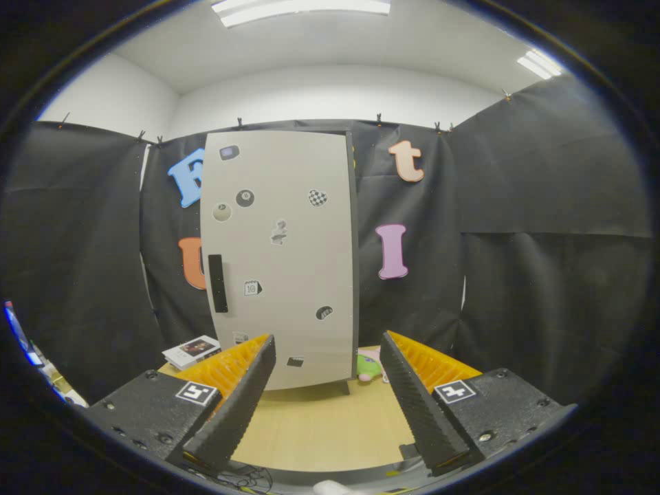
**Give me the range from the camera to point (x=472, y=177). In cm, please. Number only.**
105.8

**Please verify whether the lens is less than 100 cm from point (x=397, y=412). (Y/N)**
Y

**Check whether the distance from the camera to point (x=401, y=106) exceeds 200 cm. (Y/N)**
N

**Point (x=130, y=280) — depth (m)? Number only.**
0.956

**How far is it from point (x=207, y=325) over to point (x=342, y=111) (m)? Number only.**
1.789

